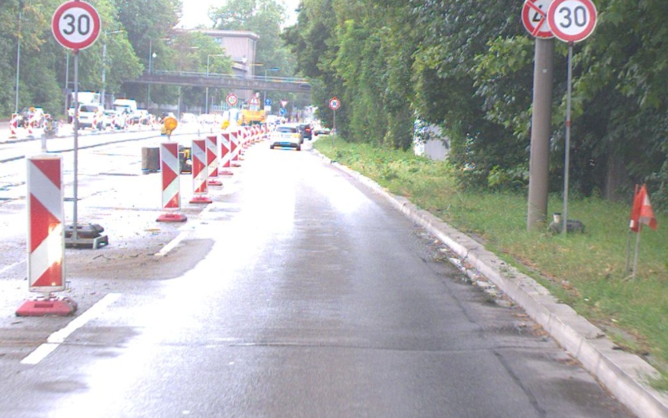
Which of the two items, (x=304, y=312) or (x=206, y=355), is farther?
(x=304, y=312)

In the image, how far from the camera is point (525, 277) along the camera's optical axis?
21.2 meters

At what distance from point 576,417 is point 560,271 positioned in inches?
396

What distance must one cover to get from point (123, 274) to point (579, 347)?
26.1 feet

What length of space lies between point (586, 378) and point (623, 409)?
3.40 feet

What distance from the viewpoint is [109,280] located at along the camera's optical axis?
2198 cm

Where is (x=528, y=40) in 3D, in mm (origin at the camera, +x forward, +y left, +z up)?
(31610, -2656, 2276)

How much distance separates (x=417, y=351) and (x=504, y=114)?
29.0m

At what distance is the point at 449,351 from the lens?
16.1 m

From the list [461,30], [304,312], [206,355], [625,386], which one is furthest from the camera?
[461,30]

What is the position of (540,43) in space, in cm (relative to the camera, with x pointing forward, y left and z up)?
(3154, -282, 224)

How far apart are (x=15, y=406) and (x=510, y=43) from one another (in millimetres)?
19844

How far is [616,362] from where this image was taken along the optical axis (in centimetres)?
1424

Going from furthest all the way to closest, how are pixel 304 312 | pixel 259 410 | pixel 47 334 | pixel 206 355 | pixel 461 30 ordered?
pixel 461 30, pixel 304 312, pixel 47 334, pixel 206 355, pixel 259 410

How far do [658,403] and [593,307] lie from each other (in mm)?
5428

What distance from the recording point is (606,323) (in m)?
16.6

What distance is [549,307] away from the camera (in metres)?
18.9

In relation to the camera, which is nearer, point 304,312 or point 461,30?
point 304,312

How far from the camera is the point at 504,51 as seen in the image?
37459mm

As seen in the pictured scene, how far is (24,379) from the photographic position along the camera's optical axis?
13.8 meters

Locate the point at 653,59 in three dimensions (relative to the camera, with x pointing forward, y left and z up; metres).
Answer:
(36.91, -5.11, 2.37)

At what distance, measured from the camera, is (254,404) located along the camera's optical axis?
12.8 metres
